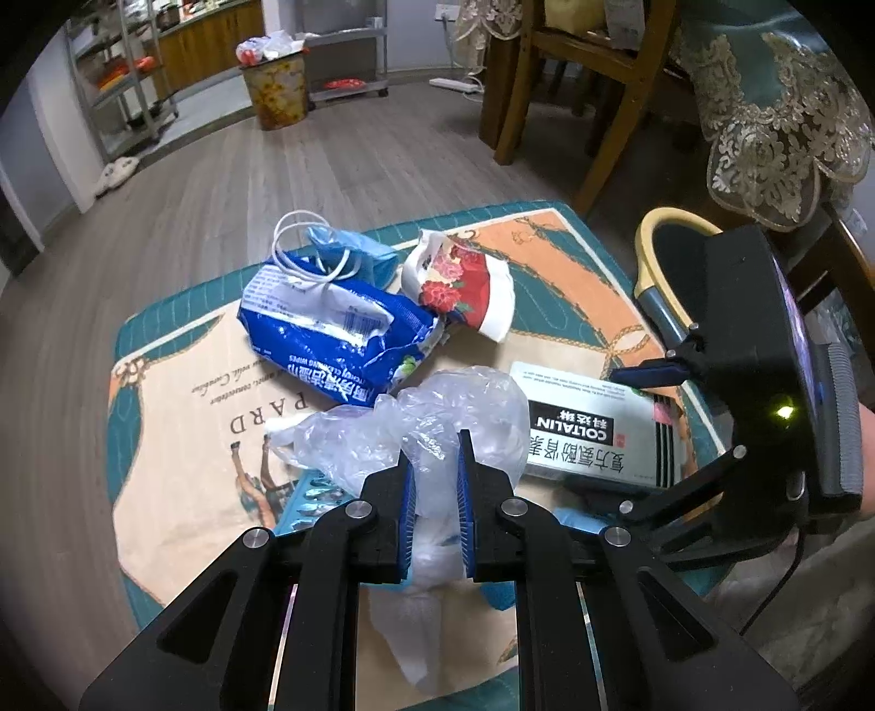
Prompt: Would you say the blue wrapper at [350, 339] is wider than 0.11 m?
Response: No

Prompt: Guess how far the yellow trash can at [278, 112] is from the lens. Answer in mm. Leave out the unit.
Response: 846

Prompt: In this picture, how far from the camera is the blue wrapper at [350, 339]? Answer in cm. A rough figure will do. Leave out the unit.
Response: 20

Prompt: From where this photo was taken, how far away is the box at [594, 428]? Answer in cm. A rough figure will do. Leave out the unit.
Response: 19

